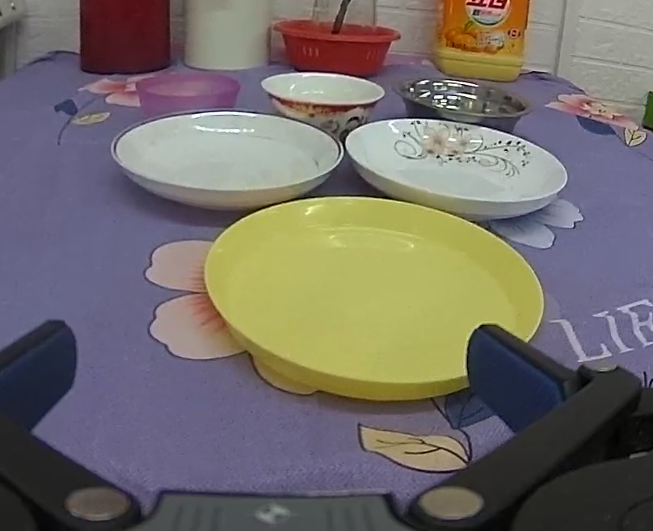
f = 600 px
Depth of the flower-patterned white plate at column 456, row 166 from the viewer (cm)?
The camera sees the flower-patterned white plate at column 456, row 166 at a depth of 50.8 cm.
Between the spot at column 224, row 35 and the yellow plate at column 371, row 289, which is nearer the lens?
Of the yellow plate at column 371, row 289 and the spot at column 224, row 35, the one in front from the camera's view is the yellow plate at column 371, row 289.
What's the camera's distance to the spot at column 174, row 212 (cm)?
The spot at column 174, row 212 is at a depth of 40.5 cm.
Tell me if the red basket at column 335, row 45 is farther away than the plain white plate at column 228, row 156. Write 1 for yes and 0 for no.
1
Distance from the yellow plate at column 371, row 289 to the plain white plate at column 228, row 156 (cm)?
A string stretched from the plain white plate at column 228, row 156 to the yellow plate at column 371, row 289 would measure 20.4 cm.
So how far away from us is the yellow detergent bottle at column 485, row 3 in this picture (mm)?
The estimated depth of the yellow detergent bottle at column 485, row 3 from the camera is 829 mm.
